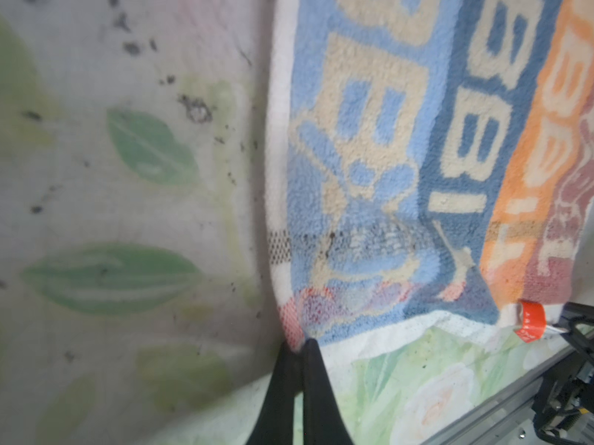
**Question:** What distance separates the spot at pixel (144, 371) from the spot at pixel (317, 230) (cm)? Round it.
**Answer:** approximately 7 centimeters

**Question:** Depth check: is the spot at pixel (479, 185) in front of the spot at pixel (317, 230) from the camera's point of view? True or false?
**Answer:** false

**Question:** From the viewpoint of this shot, is the spot at pixel (200, 253) under 5 centimeters away? True or false?
**Answer:** false

**Question:** At what distance from the camera does the spot at pixel (332, 57) appear (cm)? Round it.
**Answer:** approximately 7 centimeters

**Question:** I need the actual distance from the spot at pixel (258, 337) to the spot at pixel (479, 185), not the on-screen one. (Unit: cm) Round it.
**Answer:** approximately 11 centimeters

**Question:** What is the distance between the camera and the spot at pixel (144, 371) (cm)? Round it.
**Answer:** approximately 8 centimeters

